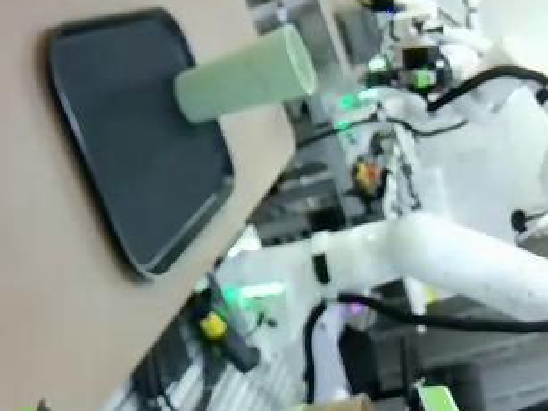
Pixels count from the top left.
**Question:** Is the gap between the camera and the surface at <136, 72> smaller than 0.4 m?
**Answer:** Nope.

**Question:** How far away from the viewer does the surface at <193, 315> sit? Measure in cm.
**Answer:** About 98.6 cm.

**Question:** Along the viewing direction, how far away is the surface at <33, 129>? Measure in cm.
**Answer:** About 51.2 cm.

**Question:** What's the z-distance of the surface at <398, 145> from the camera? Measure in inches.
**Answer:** About 120.7 in.

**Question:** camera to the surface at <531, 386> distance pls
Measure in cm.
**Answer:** About 403.9 cm.

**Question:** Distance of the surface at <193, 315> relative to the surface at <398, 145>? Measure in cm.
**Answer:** About 224.5 cm.

